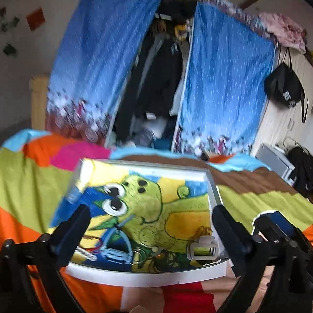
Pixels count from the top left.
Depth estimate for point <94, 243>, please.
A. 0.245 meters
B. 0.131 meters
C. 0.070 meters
A.

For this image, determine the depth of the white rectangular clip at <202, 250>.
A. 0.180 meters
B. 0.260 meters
B.

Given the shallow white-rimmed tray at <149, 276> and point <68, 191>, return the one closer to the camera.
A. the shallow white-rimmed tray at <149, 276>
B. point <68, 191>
A.

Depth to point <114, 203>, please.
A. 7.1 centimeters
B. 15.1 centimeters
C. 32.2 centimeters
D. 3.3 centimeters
C.

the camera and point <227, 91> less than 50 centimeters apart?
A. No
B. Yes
A.

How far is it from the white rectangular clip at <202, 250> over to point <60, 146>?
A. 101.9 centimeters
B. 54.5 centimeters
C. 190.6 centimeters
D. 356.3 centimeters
B.

